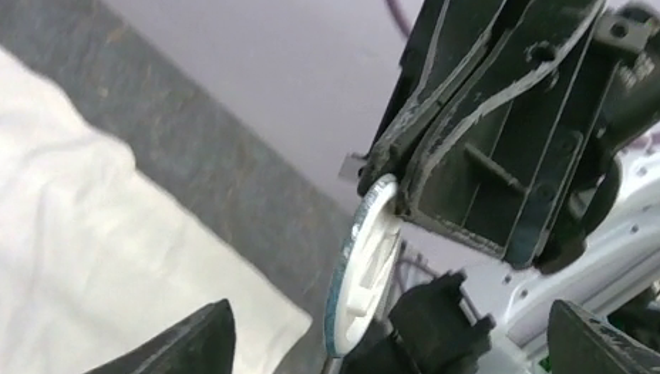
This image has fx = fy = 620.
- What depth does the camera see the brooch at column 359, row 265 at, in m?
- 0.132 m
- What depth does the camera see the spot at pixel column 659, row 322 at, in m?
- 1.027 m
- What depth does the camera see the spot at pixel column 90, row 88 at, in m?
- 0.639 m
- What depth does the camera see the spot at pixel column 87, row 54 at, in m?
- 0.678 m
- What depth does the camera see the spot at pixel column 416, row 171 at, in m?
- 0.138 m
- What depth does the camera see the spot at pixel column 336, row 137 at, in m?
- 0.820 m
